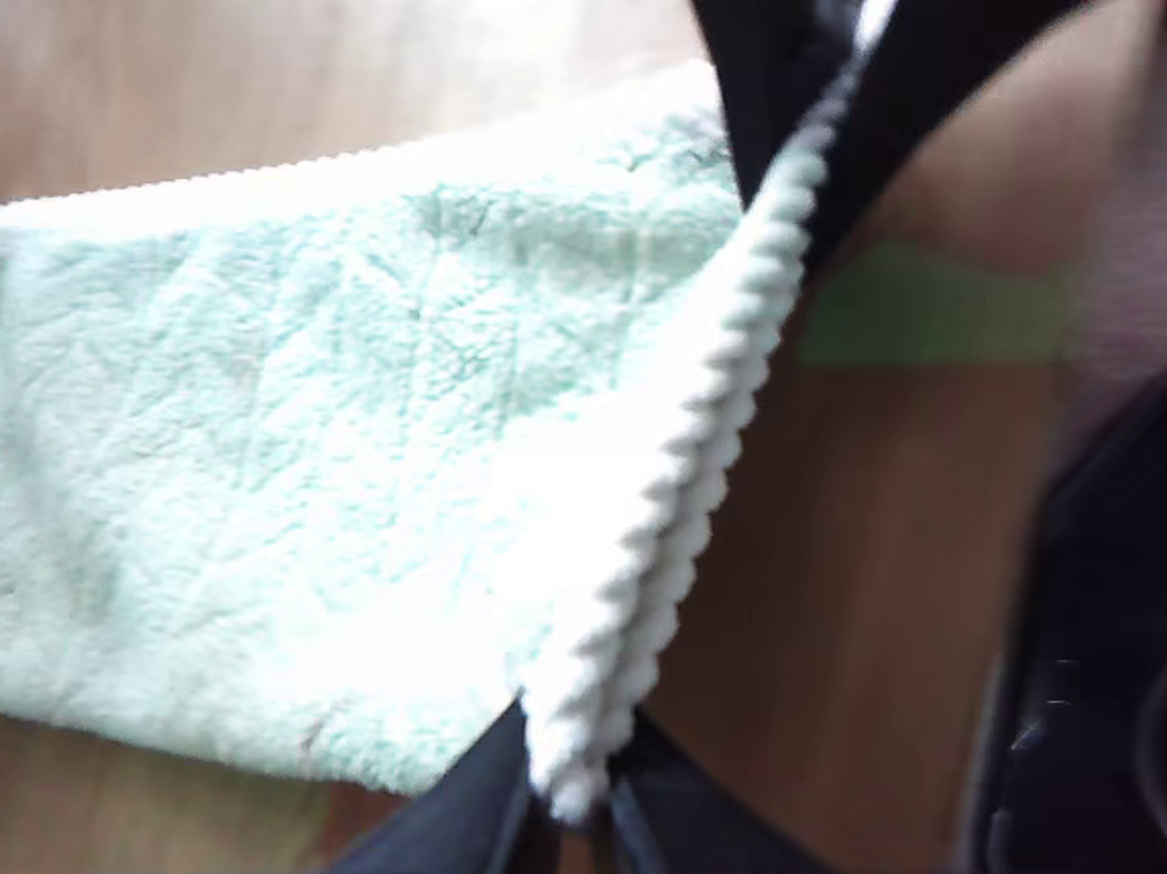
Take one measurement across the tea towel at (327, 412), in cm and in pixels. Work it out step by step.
True span ≈ 13.7 cm
Edges: (254, 771), (381, 148)
Span in the image = √((381 − 254)² + (771 − 148)²) = 636 px
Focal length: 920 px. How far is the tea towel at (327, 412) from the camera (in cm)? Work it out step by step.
Distance = focal length × true span ÷ span in the image = 920 × 13.7 ÷ 636 = 19.8 cm
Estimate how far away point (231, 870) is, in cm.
20.0
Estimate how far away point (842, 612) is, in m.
0.148
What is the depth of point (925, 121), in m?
0.111
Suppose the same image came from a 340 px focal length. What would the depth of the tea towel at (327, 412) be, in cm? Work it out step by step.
Distance = focal length × true span ÷ span in the image = 340 × 13.7 ÷ 636 = 7.3 cm
